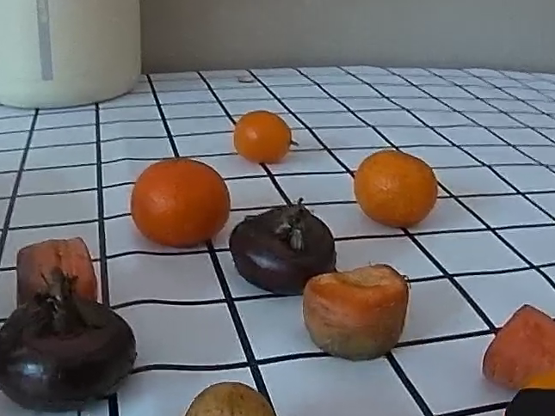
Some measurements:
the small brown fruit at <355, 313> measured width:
3.5 cm.
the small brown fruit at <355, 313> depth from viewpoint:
20.3 cm.
